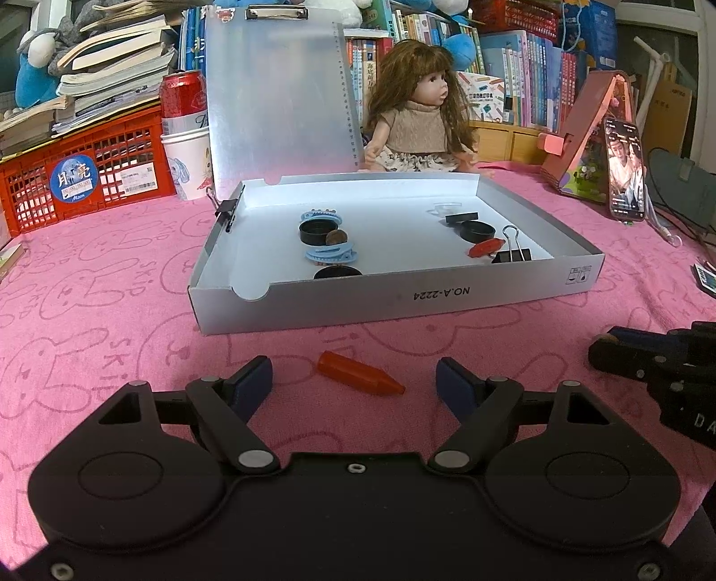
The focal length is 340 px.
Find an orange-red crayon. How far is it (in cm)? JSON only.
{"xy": [371, 380], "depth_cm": 15.6}
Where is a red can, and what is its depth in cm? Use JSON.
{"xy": [182, 91], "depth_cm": 33.2}
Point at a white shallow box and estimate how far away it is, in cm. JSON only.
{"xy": [252, 277], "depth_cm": 23.9}
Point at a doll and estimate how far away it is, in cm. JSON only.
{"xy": [419, 101], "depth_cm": 44.8}
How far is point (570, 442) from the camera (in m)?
0.056
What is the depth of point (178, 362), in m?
0.168
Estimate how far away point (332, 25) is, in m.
0.427
